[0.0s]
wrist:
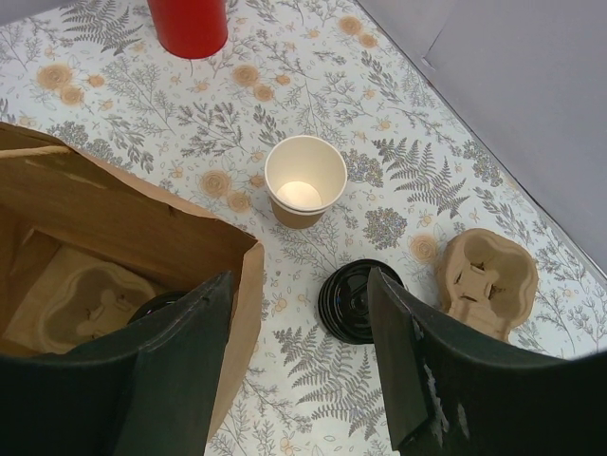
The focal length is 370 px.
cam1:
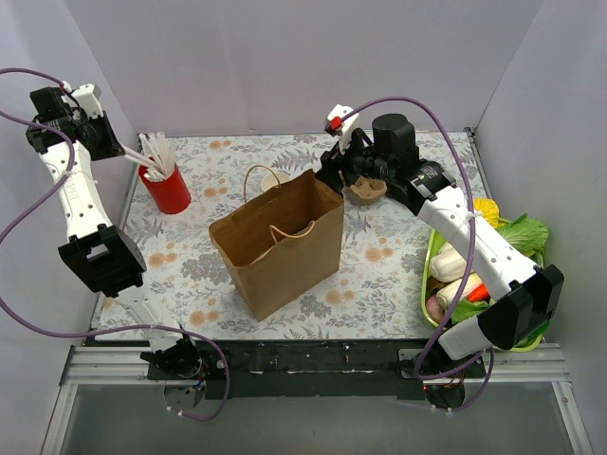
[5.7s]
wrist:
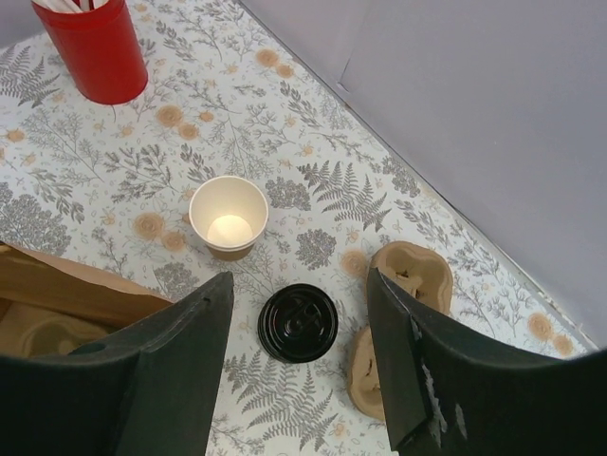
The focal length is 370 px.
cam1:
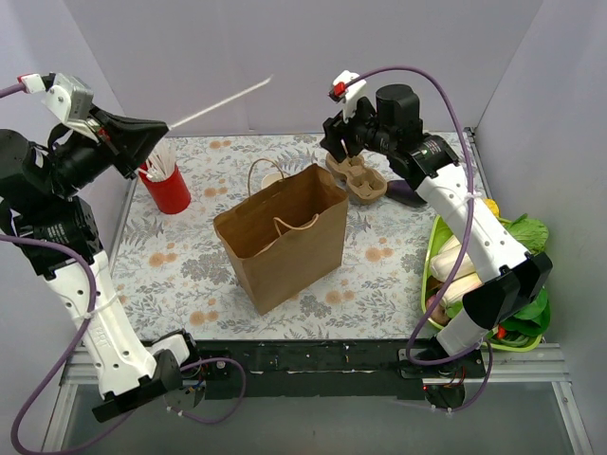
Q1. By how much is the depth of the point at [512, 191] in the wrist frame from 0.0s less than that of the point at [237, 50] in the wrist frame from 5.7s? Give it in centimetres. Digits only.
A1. 10.3

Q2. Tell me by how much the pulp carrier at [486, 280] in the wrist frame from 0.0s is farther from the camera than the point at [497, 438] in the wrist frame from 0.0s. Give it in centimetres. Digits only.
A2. 40.6

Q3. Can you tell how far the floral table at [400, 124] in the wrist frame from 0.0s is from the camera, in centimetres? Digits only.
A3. 55.4

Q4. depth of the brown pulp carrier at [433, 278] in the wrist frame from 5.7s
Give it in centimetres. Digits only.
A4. 49.2

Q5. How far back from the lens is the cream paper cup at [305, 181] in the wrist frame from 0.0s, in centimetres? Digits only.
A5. 47.4

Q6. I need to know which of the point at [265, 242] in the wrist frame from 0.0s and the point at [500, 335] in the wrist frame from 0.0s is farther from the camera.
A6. point at [265, 242] in the wrist frame from 0.0s

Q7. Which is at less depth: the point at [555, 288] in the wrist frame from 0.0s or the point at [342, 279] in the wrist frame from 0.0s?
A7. point at [342, 279] in the wrist frame from 0.0s

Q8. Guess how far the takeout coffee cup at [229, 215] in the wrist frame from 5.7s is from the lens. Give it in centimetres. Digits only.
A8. 50.7

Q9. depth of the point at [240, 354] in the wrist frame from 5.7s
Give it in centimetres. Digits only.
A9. 46.5

